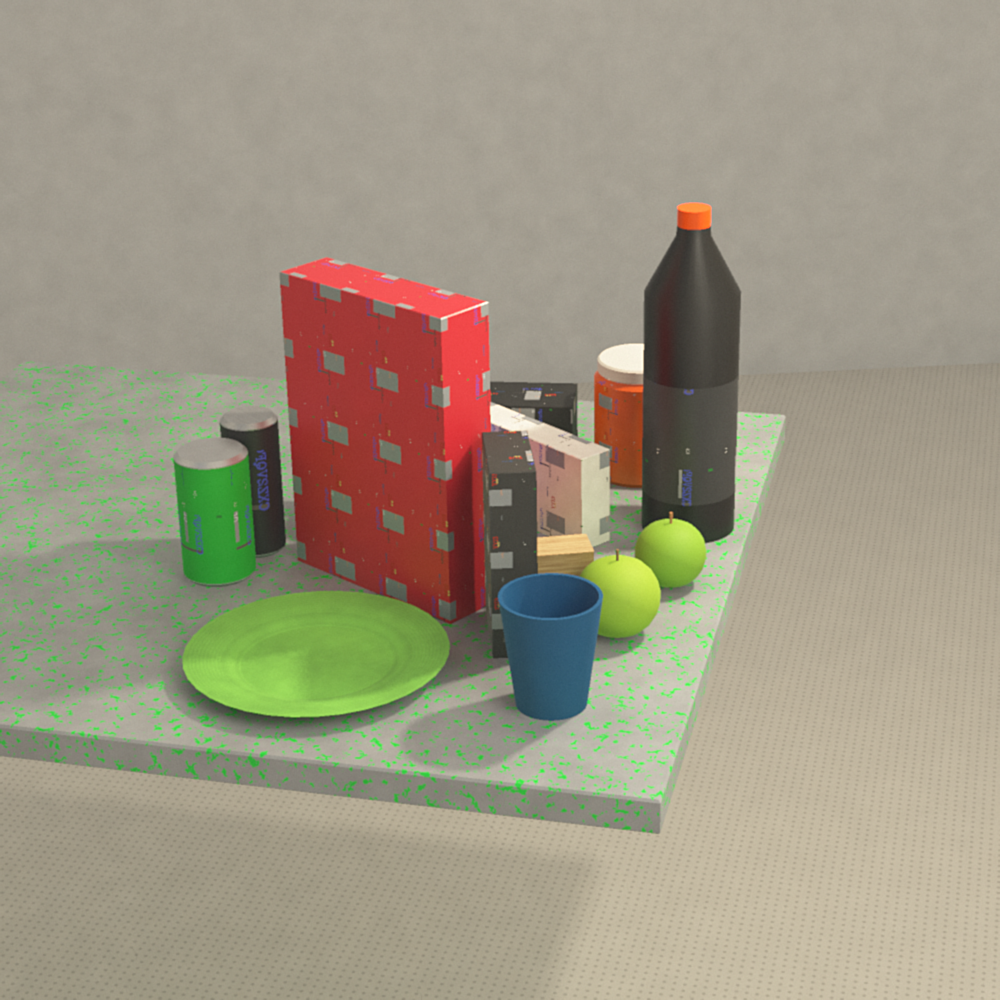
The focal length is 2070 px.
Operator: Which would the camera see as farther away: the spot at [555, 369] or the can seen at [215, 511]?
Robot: the spot at [555, 369]
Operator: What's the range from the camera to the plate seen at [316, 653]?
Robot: 1.74 m
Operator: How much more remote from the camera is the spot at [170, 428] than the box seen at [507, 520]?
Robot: 0.54 m
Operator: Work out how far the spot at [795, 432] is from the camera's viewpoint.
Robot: 4.16 m
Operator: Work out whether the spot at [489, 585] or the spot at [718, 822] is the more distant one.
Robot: the spot at [718, 822]
